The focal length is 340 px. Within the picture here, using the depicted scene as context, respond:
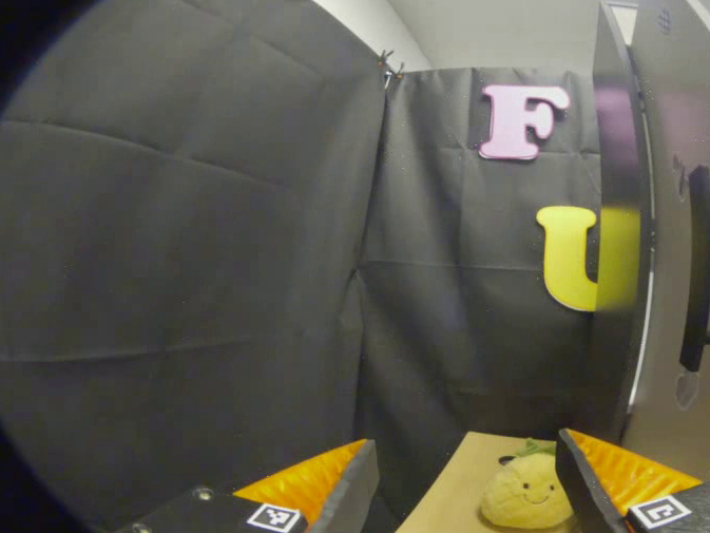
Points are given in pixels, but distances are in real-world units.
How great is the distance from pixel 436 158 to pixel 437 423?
0.950 meters

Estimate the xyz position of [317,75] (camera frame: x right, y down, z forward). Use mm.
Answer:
(-167, -673, 913)

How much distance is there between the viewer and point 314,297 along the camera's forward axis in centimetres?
91.5

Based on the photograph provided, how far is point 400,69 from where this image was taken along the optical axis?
1.193 metres

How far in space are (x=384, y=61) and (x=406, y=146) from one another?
1.686 feet

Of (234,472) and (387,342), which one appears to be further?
(387,342)

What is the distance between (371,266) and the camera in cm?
103.7

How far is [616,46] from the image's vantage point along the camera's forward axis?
311mm

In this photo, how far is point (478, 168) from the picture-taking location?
0.951 meters

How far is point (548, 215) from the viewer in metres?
0.820

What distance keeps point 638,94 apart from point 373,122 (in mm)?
936

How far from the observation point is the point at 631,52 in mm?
292

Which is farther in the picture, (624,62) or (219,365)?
(219,365)

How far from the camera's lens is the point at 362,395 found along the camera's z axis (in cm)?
101.5

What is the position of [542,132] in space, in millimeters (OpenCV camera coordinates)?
(559, -497, 867)

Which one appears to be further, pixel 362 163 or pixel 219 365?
pixel 362 163

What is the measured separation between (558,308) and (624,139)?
1.889 ft
